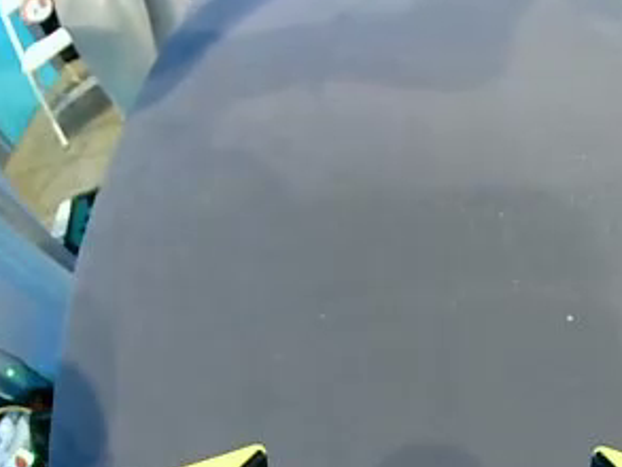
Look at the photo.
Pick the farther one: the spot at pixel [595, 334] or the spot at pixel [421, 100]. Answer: The spot at pixel [421, 100]
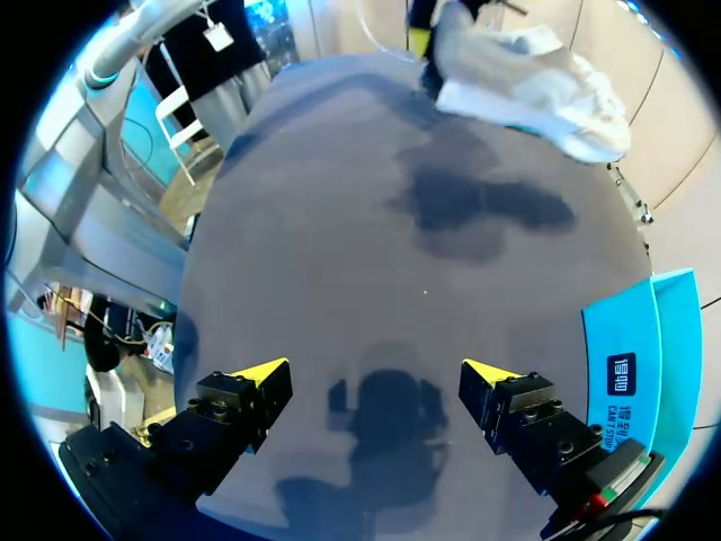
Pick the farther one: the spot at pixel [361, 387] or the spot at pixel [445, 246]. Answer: The spot at pixel [445, 246]
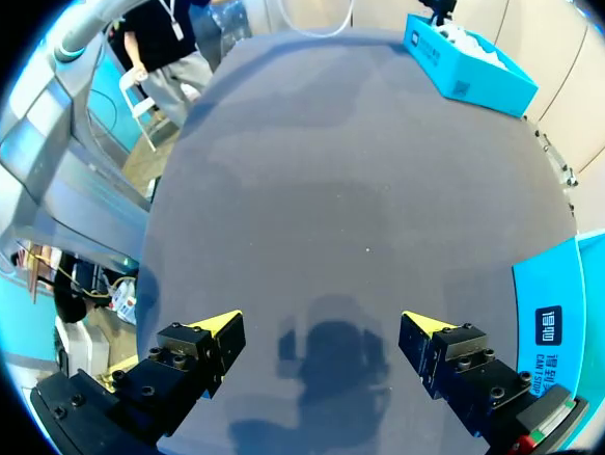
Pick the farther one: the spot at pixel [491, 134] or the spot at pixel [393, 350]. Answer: The spot at pixel [491, 134]
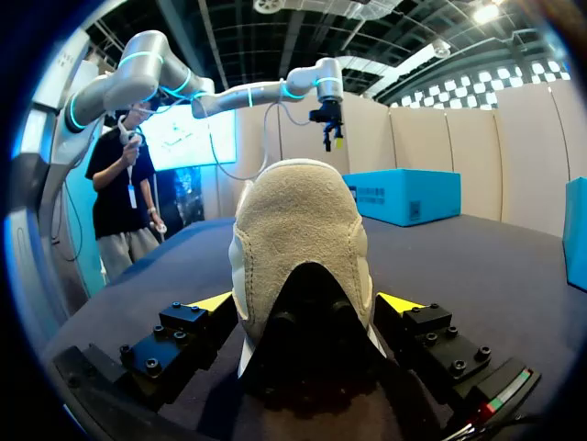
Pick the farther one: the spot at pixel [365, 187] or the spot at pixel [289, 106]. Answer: The spot at pixel [289, 106]
